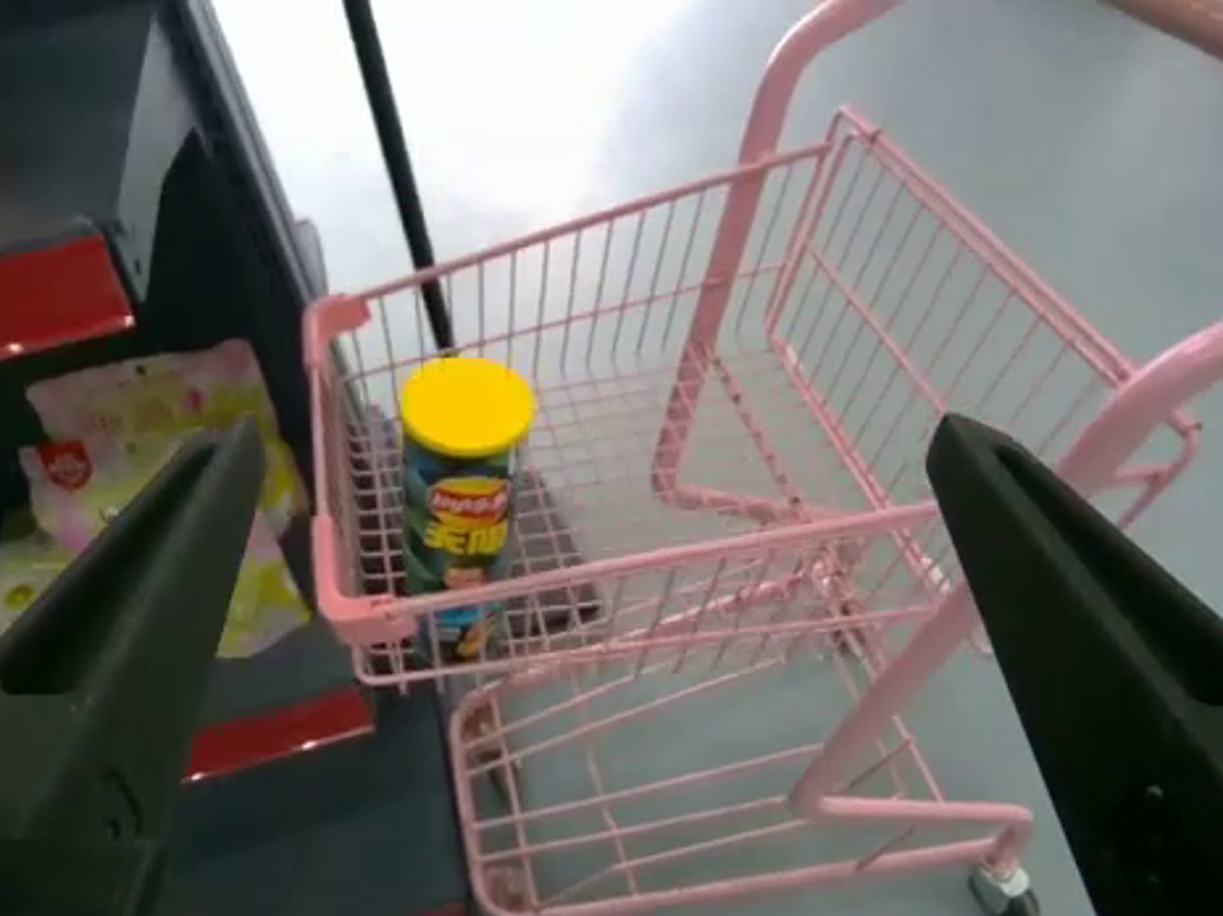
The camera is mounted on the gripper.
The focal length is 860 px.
Measure the width of the yellow lid located at (466, 398) from the image. (Unit: m) Number only.
=> 0.066
Tell me how far into the scene the yellow lid located at (466, 398) sits, measured from the camera. (Unit: m) Number only.
=> 0.439
